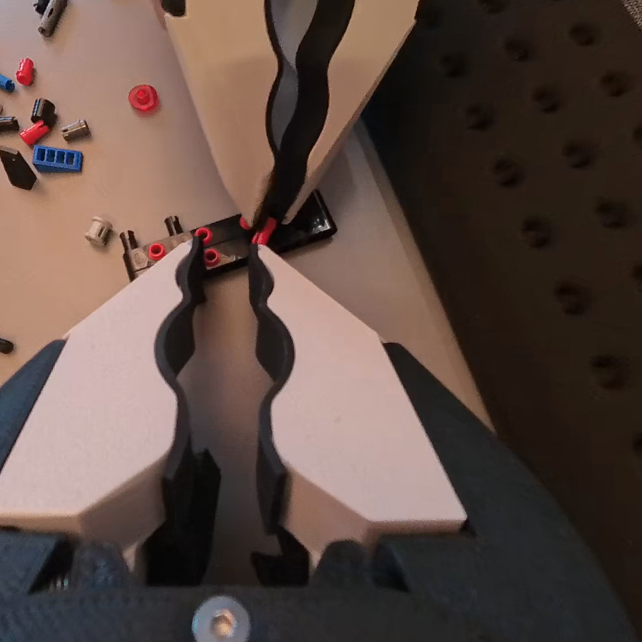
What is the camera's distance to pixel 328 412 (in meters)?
0.082

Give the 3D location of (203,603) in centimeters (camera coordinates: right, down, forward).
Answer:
(-1.4, 3.1, 5.1)

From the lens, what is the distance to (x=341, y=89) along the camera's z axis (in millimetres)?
122

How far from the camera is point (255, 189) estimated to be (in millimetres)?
133

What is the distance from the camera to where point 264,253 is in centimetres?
12.4

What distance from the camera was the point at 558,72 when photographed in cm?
17.4

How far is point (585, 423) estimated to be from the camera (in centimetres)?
14.6

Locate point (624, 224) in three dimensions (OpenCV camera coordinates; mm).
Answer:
(86, -30, 163)

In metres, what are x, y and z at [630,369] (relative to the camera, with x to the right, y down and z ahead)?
(0.080, 0.012, 0.151)

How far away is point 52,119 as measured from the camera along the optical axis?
156 millimetres

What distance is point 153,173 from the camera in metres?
0.161

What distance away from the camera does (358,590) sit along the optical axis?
55 mm
